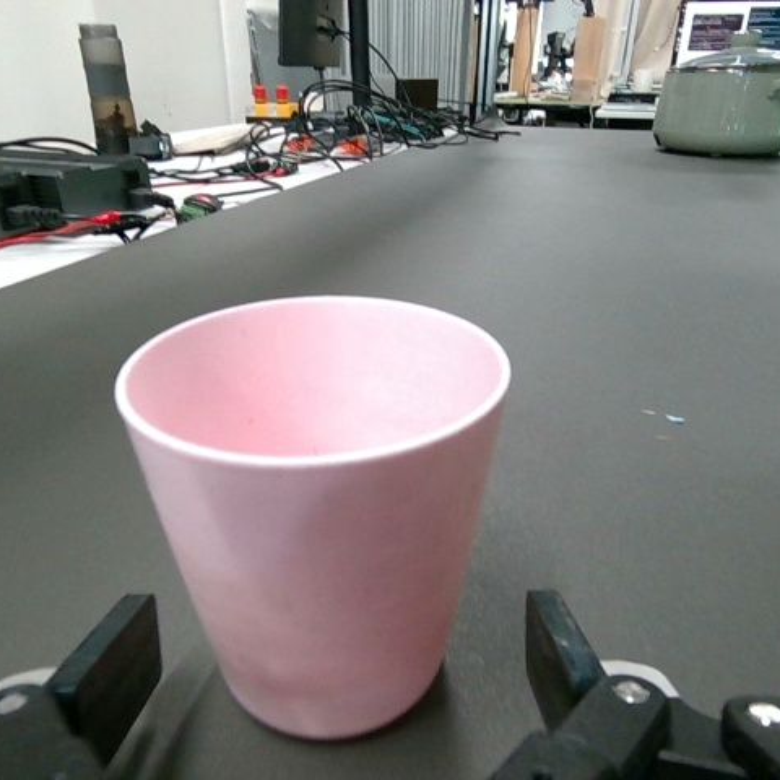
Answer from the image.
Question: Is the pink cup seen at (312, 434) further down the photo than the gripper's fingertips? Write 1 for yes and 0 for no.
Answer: 0

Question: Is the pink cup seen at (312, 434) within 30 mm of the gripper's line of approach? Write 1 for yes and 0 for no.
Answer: 0

